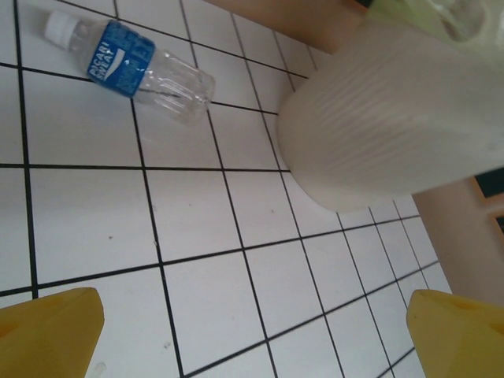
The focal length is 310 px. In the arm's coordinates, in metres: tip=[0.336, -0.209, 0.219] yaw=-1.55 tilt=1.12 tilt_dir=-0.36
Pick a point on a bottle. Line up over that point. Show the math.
Bottle: pixel (118, 58)
Where the gripper would land: (90, 343)
Error right in the image ≈ -0.047 m (measured in the arm's xy plane; from this camera angle, the point appears right of the landing spot)
Error up in the image ≈ 0.232 m
Image right, in the arm's axes = (cos(yaw), sin(yaw)) = (cos(-1.55), sin(-1.55)) = (0.021, -1.000)
Image up, in the arm's axes = (-sin(yaw), cos(yaw)) = (1.000, 0.021)
Move = error right × image right + error up × image up = -0.047 × (0.021, -1.000) + 0.232 × (1.000, 0.021) = (0.231, 0.052) m
Goal = tip + move = (0.336, -0.209) + (0.231, 0.052) = (0.567, -0.157) m
Length of the move = √(0.231² + 0.052²) = 0.237 m
Lined up to begin with (within 0.02 m)? 0.237 ≥ 0.02, so no
